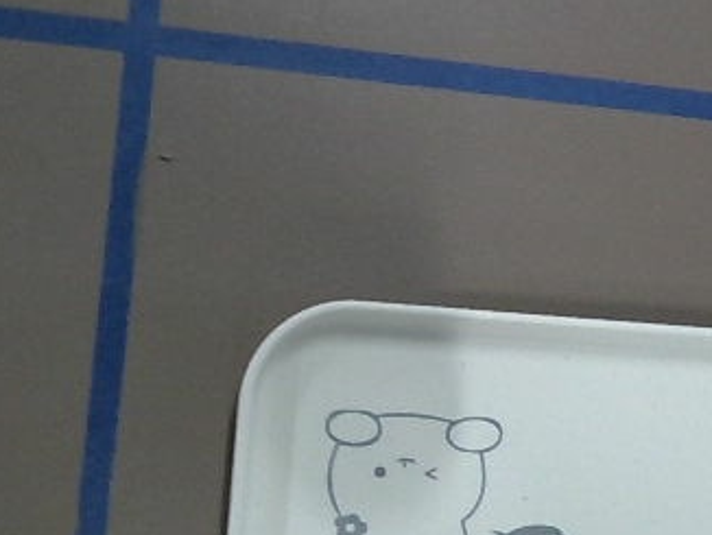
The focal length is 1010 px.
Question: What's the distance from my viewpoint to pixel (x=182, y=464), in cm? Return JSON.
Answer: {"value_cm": 32.6}

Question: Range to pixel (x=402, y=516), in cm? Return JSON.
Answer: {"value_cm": 33.3}

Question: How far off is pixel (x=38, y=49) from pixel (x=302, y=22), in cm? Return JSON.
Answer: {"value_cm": 8.5}

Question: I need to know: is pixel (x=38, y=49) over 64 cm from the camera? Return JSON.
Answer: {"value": false}

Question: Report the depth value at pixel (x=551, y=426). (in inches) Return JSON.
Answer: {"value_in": 13.5}

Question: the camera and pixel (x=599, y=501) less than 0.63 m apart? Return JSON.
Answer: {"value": true}

